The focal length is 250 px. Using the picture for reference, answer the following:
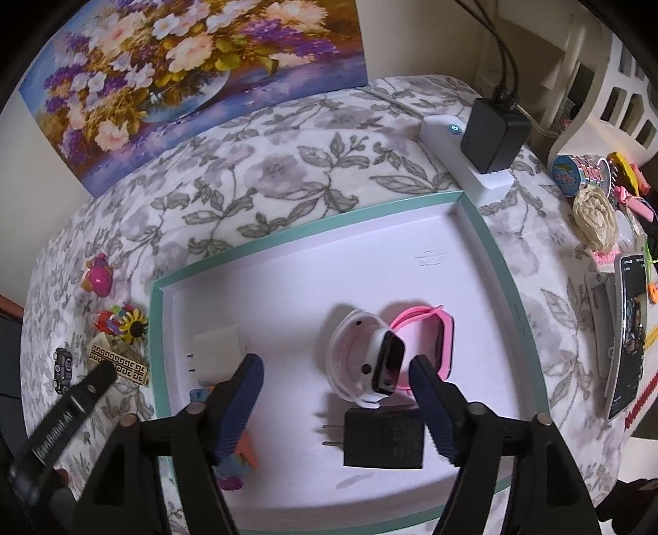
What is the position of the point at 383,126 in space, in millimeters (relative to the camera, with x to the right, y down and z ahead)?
(60, -198, 255)

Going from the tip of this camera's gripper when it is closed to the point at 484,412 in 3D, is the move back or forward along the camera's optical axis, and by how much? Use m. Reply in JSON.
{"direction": "back", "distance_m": 0.063}

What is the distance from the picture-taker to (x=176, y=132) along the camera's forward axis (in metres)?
0.30

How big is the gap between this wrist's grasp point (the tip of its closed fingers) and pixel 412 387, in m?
0.04

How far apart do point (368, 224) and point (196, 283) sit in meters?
0.16

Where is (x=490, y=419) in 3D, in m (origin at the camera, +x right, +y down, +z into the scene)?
(0.050, 0.042, 0.062)

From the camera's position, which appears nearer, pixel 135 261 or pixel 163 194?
pixel 135 261

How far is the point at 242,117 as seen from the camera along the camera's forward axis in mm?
307

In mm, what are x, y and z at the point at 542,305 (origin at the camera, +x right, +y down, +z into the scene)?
(185, 13, 168)

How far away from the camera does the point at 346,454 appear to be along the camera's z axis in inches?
5.18

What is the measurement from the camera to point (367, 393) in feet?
0.43

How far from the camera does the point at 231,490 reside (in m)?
0.14

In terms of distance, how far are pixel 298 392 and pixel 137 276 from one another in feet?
0.77

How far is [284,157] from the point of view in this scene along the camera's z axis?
0.839 ft

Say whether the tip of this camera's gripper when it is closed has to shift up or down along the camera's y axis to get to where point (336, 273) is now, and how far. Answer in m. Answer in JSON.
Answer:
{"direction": "up", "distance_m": 0.050}

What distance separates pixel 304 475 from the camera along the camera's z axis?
0.15 meters

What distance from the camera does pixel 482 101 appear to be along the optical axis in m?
0.13

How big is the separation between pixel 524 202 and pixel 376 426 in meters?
0.26

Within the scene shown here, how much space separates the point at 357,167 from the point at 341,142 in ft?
0.14

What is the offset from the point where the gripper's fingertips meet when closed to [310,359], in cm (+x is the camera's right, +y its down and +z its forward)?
(-1.8, 1.5, 5.1)

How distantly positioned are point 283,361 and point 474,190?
0.23 m

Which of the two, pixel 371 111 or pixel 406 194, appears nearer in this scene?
pixel 406 194

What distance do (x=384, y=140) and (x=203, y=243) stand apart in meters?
0.22

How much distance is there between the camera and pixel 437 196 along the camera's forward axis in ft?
0.60

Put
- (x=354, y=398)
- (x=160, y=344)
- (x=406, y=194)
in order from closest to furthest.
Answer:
(x=354, y=398), (x=160, y=344), (x=406, y=194)

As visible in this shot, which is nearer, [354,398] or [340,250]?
[354,398]

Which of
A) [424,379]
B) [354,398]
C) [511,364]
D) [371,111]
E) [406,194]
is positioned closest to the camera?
[424,379]
